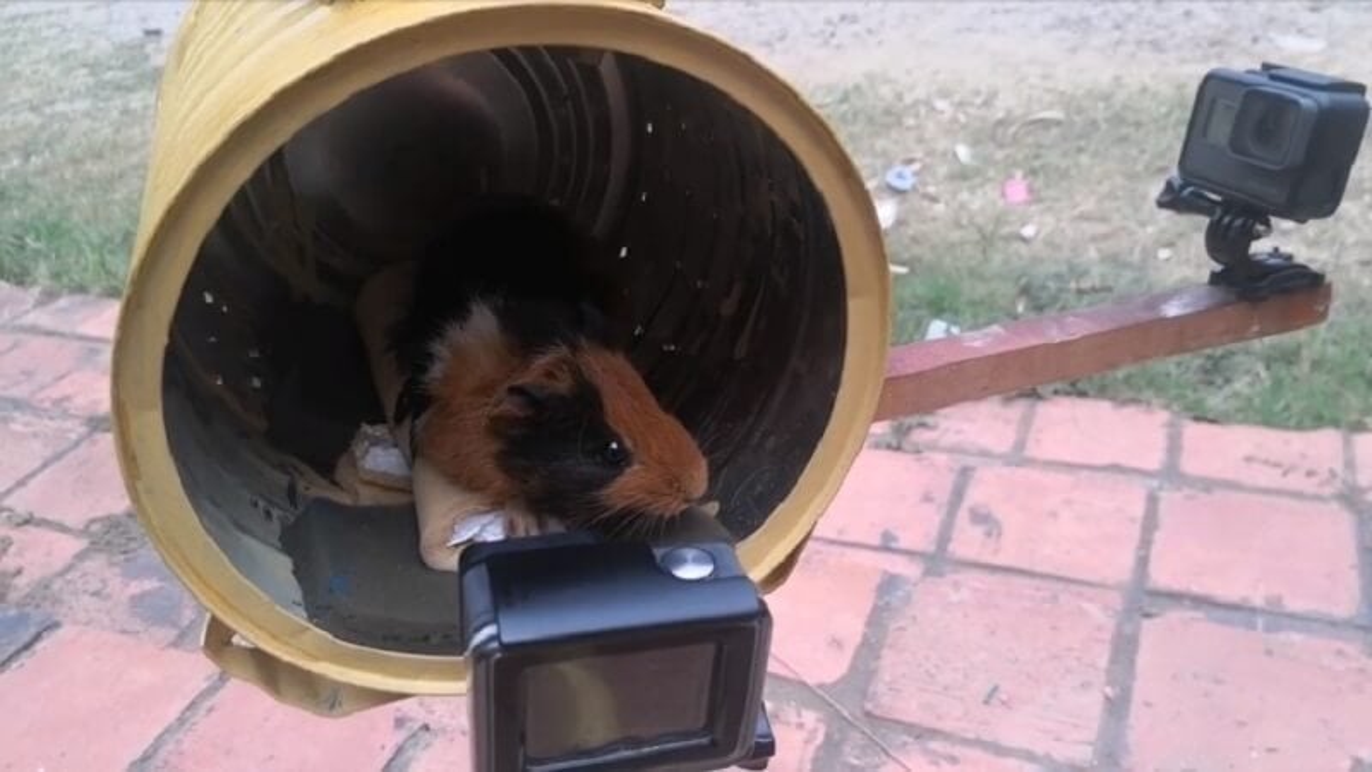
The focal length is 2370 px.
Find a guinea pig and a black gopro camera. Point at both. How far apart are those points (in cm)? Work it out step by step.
Guinea pig: pixel (535, 381), depth: about 88.0 cm
Black gopro camera: pixel (1266, 167), depth: about 95.3 cm
Offset across the image: about 30.2 cm
Depth offset = 95.3 - 88.0 = 7.3 cm
Distance = sqrt(offset across the image^2 + depth offset^2) = sqrt(30.2^2 + 7.3^2) = 31.1 cm
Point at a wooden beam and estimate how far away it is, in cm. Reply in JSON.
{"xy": [1083, 345], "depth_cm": 94.6}
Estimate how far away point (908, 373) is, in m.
0.905
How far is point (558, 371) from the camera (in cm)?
87.8
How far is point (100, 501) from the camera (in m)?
1.366
